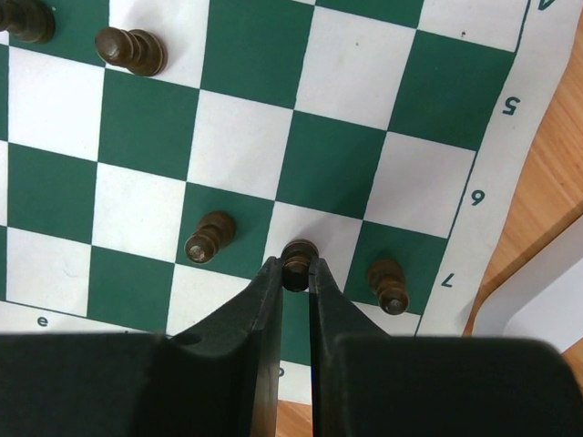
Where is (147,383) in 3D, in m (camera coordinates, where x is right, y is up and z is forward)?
(-0.013, -0.015, 0.037)

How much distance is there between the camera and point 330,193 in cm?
15.9

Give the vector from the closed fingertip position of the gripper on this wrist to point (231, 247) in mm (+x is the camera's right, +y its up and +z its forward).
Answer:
(-28, 7, 19)

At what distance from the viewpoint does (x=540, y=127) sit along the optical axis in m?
0.15

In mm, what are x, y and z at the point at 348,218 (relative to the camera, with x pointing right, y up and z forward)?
(24, 0, 161)

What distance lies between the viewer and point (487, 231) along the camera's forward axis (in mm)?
157

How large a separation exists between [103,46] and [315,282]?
99 mm

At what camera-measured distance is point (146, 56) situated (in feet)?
0.46

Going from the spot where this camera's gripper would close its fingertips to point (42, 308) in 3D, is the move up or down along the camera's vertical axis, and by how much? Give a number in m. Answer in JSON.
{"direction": "down", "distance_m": 0.022}

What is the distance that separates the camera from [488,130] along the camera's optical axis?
0.15 meters

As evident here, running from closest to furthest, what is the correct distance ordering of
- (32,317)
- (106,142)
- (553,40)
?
(553,40)
(106,142)
(32,317)

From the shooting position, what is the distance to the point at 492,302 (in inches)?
6.31

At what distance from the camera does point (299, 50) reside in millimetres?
144

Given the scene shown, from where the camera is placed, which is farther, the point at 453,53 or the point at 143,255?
the point at 143,255

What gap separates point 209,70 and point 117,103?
0.04 m

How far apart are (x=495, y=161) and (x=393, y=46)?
5.9 cm

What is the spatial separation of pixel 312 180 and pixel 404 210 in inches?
1.54

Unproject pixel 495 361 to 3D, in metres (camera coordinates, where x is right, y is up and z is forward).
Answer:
(0.017, -0.012, 0.031)

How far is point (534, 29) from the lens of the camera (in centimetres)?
13.4

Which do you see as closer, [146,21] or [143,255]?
[146,21]

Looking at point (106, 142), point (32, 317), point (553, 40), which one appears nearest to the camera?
point (553, 40)

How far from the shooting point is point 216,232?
152 mm

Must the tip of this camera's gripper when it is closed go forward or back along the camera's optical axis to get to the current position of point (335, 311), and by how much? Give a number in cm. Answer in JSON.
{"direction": "back", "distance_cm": 5.9}

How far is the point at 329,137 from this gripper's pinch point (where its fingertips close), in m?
0.05

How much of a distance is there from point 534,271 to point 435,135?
6.9 cm
